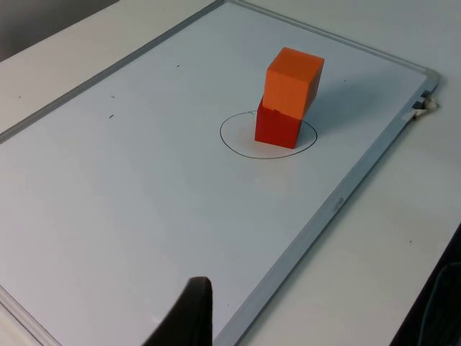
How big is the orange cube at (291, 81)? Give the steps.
Physical span ≈ 7.0 cm
Endpoints: (282, 113), (300, 51)
Apparent span = √((300 - 282)² + (113 - 51)²) = 65 px
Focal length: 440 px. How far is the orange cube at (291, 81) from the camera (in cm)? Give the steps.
Distance from the camera = focal length × physical span / apparent span = 440 × 7.0 / 65 = 47.4 cm
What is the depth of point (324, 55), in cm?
67.1
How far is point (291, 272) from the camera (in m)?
0.432
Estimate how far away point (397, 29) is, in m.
0.724
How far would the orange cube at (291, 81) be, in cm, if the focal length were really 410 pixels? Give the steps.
Distance from the camera = focal length × physical span / apparent span = 410 × 7.0 / 65 = 44.2 cm
